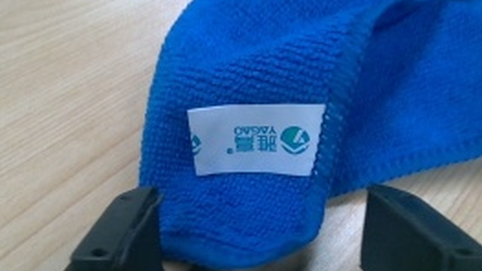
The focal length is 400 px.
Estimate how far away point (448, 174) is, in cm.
12.8
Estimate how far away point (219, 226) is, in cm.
11.8
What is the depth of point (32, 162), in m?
0.146
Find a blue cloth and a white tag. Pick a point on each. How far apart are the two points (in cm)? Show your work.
Blue cloth: at (451, 61), depth ≈ 13.9 cm
White tag: at (250, 138), depth ≈ 11.8 cm
Difference across the image ≈ 7.8 cm
Depth difference = 13.9 − 11.8 = 2.1 cm
Straight-line distance = √(difference across the image² + depth difference²) = √(7.8² + 2.1²) = 8.1 cm
